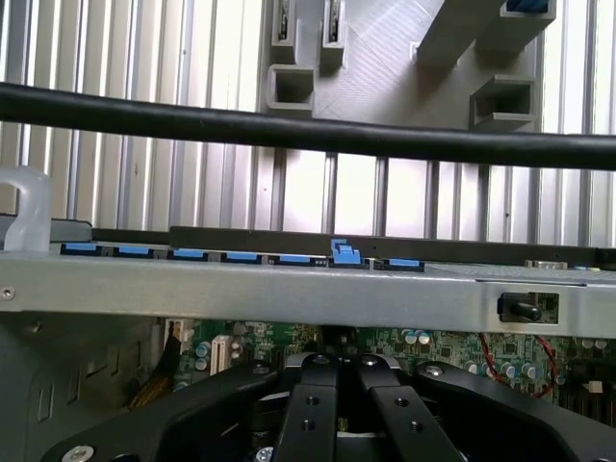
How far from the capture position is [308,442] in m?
0.07

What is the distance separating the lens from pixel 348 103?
287 mm

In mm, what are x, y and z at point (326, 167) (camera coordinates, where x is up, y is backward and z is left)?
(52, -292, -15)

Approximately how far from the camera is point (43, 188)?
0.16 m

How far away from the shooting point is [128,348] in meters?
0.22

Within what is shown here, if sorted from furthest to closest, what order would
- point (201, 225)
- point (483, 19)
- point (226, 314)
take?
1. point (201, 225)
2. point (483, 19)
3. point (226, 314)

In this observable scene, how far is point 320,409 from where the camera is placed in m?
0.08

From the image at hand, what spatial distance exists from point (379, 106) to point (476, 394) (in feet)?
0.78

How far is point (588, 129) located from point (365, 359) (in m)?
0.29

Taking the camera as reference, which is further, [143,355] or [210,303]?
[143,355]

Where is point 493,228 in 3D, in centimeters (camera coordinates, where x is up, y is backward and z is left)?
(0.5, -29.2, -14.4)

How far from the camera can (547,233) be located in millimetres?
291

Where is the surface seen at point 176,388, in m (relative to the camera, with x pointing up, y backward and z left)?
(-0.109, -0.268, 0.093)

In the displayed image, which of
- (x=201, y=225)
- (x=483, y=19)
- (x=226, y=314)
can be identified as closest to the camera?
(x=226, y=314)

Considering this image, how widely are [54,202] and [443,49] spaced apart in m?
0.31

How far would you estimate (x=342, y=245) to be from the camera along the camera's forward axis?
0.523 feet

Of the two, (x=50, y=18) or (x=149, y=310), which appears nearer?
(x=149, y=310)

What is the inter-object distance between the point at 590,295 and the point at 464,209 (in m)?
0.18

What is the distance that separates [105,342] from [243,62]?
22.0 cm

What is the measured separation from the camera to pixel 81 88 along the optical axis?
29.2 centimetres

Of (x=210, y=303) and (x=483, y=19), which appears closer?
(x=210, y=303)

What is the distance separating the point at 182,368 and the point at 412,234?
7.72 inches

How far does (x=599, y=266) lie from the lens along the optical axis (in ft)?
0.88
